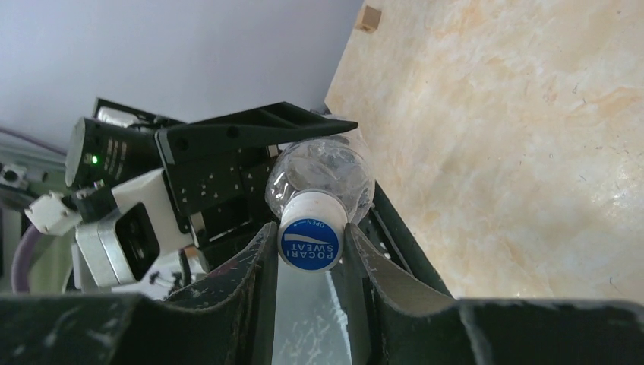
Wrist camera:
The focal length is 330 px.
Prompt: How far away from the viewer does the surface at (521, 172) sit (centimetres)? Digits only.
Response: 24.3

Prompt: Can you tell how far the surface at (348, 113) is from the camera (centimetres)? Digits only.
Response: 58.1

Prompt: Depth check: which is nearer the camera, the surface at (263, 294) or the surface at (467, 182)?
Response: surface at (263, 294)

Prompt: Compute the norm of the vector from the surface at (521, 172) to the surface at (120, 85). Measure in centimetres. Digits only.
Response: 75.2

